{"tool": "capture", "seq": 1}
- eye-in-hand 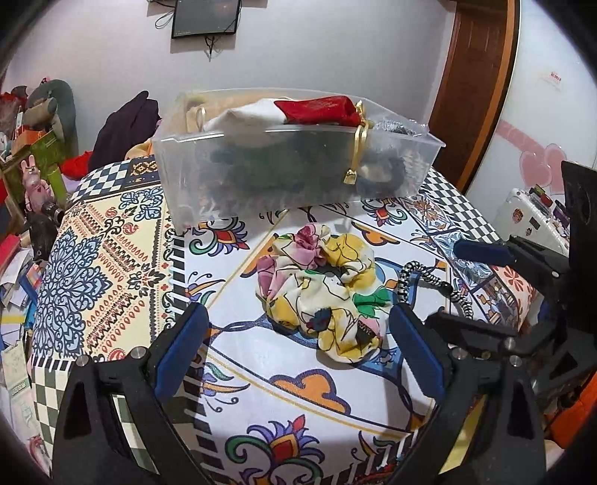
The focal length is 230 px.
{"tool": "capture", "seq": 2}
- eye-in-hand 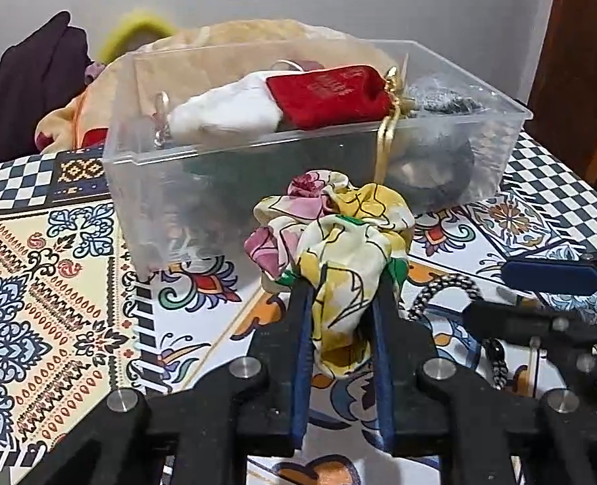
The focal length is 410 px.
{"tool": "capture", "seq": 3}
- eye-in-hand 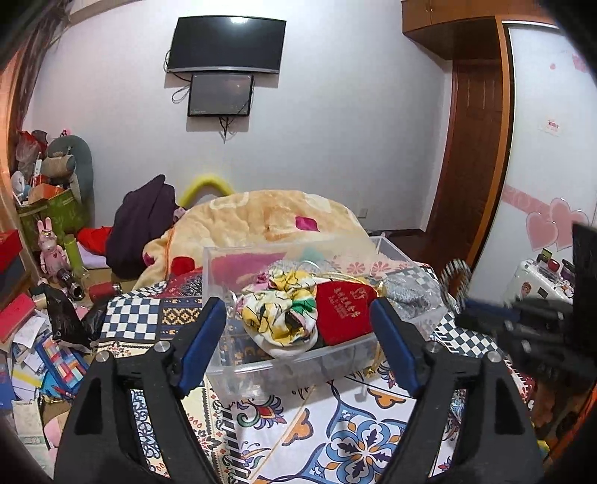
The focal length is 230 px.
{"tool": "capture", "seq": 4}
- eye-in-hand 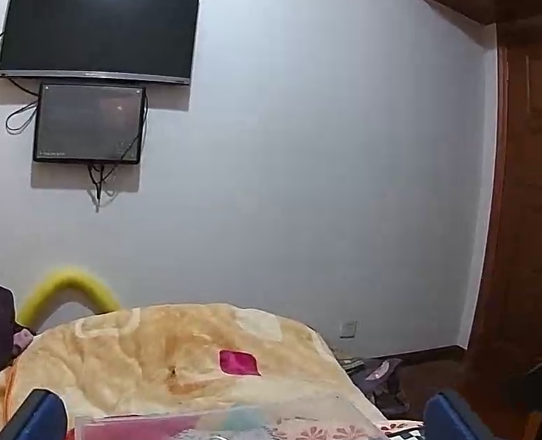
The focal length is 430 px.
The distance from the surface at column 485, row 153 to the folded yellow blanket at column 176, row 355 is 86in.
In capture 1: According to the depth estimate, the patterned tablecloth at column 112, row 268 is 5in from the camera.
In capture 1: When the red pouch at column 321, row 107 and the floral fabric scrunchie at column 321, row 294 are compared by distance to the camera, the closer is the floral fabric scrunchie.
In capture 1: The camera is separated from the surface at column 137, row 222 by 6in.
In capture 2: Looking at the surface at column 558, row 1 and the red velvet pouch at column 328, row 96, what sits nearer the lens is the red velvet pouch at column 328, row 96.
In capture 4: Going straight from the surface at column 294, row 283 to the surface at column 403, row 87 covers 44in.
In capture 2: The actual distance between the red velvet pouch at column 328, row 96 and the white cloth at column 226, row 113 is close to 2in.
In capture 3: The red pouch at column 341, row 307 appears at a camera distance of 7in.
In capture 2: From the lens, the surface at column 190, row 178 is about 7in away.
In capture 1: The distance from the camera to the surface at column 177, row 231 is 6in.
